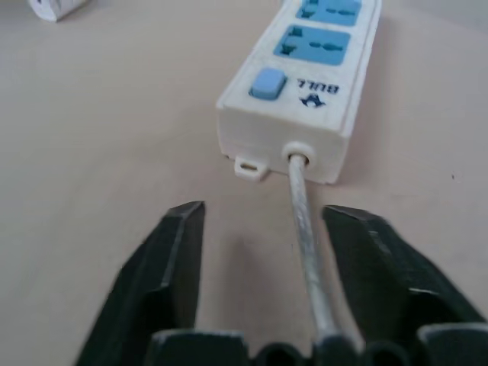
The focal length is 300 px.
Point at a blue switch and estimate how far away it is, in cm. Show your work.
Position in the image: (268, 84)
Endpoints: (256, 78), (281, 89)
Span in the image = sqrt((281 - 256)**2 + (89 - 78)**2) = 27 px
Physical span ~ 1.2 cm
Distance from the camera = focal length * physical span / span in the image = 300 * 1.2 / 27 = 13.3 cm
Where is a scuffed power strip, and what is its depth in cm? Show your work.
Position in the image: (290, 102)
Endpoints: (238, 71), (359, 100)
Span in the image = sqrt((359 - 238)**2 + (100 - 71)**2) = 124 px
Physical span ~ 5.6 cm
Distance from the camera = focal length * physical span / span in the image = 300 * 5.6 / 124 = 13.5 cm
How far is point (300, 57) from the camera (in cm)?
14.7
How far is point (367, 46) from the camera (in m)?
0.157
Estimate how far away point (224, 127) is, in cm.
13.6
